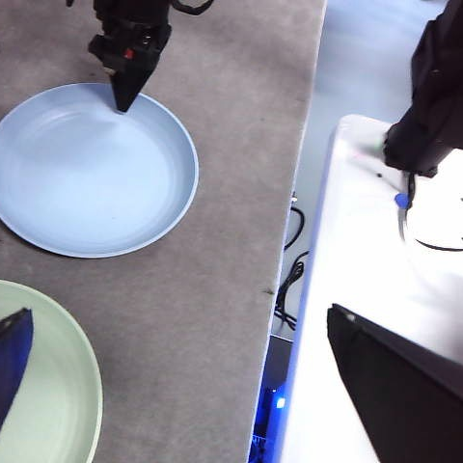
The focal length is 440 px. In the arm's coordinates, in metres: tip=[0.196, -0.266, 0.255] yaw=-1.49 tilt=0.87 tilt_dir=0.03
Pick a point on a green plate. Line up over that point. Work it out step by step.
Green plate: pixel (52, 424)
Where the gripper would land: (162, 416)
Error right in the picture ≈ -0.083 m
Error up in the picture ≈ -0.006 m
Picture right, in the arm's axes = (cos(yaw), sin(yaw)) = (cos(-1.49), sin(-1.49)) = (0.081, -0.997)
Picture up, in the arm's axes = (-sin(yaw), cos(yaw)) = (0.997, 0.081)
Move = error right * picture right + error up * picture up = -0.083 * (0.081, -0.997) + (-0.006) * (0.997, 0.081) = (-0.013, 0.082) m
New position = tip + move = (0.196, -0.266) + (-0.013, 0.082) = (0.183, -0.184) m
Length of the move = sqrt((-0.013)^2 + 0.082^2) = 0.083 m
Lined up before moving (within 0.02 m)? 0.083 >= 0.02, so no
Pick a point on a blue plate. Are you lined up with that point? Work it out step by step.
Blue plate: pixel (87, 178)
Where the gripper would land: (162, 416)
Error right in the picture ≈ -0.079 m
Error up in the picture ≈ 0.216 m
Picture right, in the arm's axes = (cos(yaw), sin(yaw)) = (cos(-1.49), sin(-1.49)) = (0.081, -0.997)
Picture up, in the arm's axes = (-sin(yaw), cos(yaw)) = (0.997, 0.081)
Move = error right * picture right + error up * picture up = -0.079 * (0.081, -0.997) + 0.216 * (0.997, 0.081) = (0.209, 0.096) m
New position = tip + move = (0.196, -0.266) + (0.209, 0.096) = (0.405, -0.170) m
Length of the move = sqrt(0.209^2 + 0.096^2) = 0.230 m
Lined up (within 0.02 m)? 0.230 >= 0.02, so no
